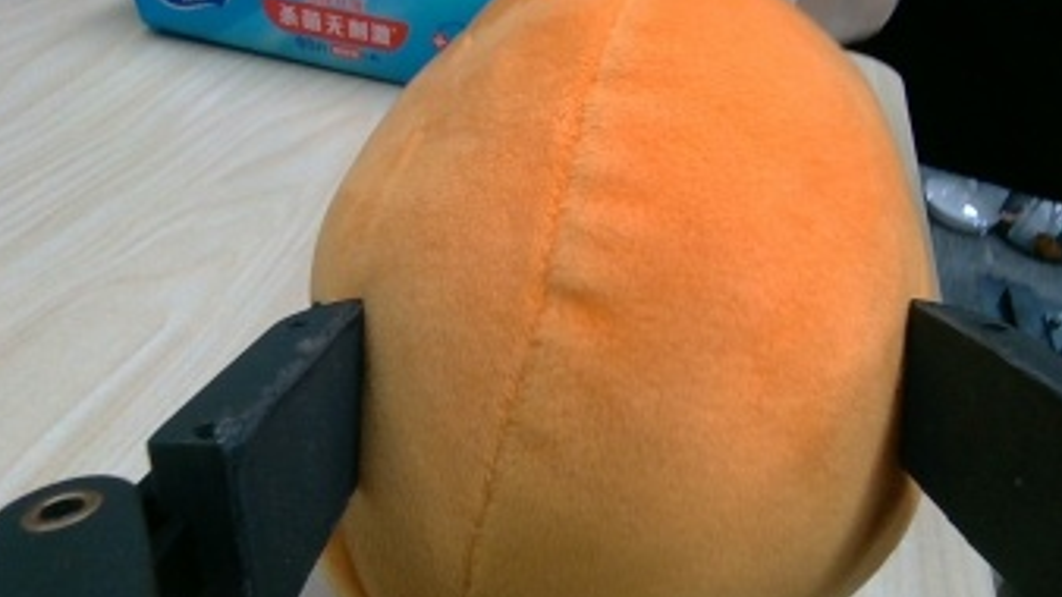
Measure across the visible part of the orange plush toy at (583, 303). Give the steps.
Physical size ≈ 7.0 cm
Endpoints: (366, 303), (906, 303)
Apparent size = 906 - 366 = 540 px
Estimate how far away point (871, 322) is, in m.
0.083
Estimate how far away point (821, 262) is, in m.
0.080
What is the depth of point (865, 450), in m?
0.082
